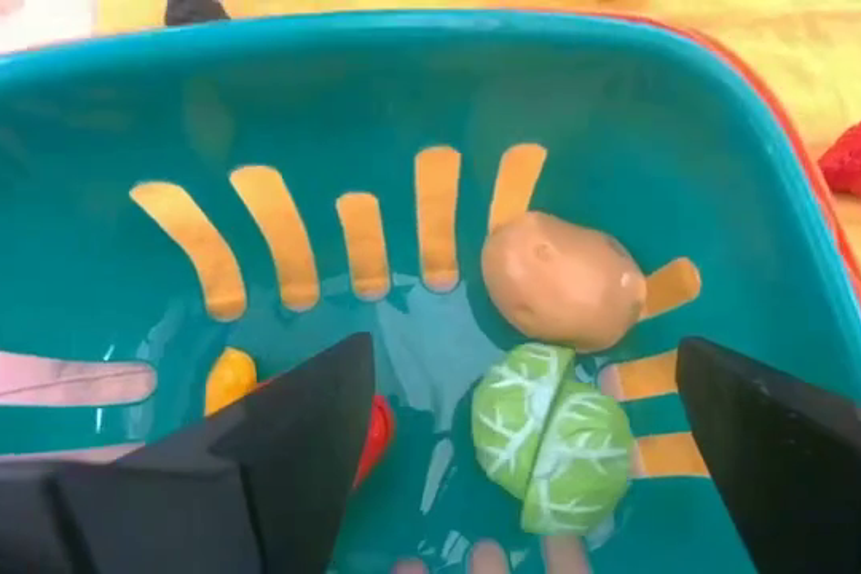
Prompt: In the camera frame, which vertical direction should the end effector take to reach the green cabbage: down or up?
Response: Down.

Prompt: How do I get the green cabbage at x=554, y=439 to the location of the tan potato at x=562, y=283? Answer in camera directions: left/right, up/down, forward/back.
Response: Right 0.4 cm, up 4.8 cm, forward 1.2 cm.

